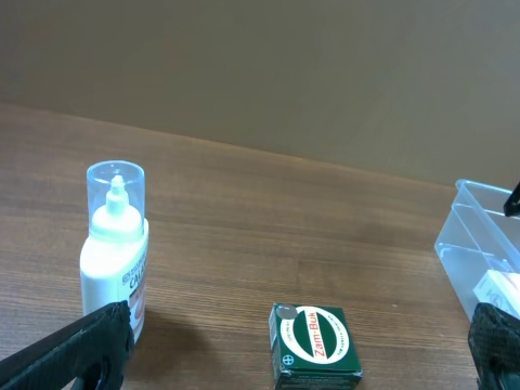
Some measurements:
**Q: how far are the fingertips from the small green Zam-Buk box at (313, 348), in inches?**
7.2 inches

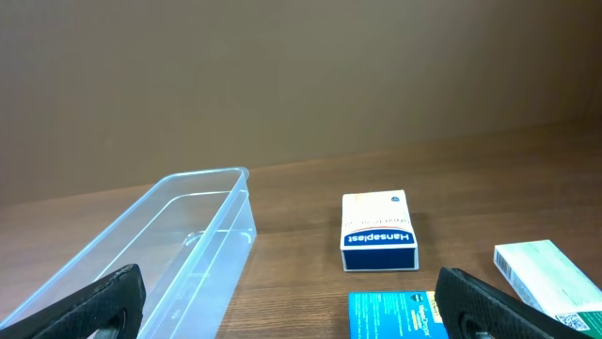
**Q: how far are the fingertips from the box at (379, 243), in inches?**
9.7 inches

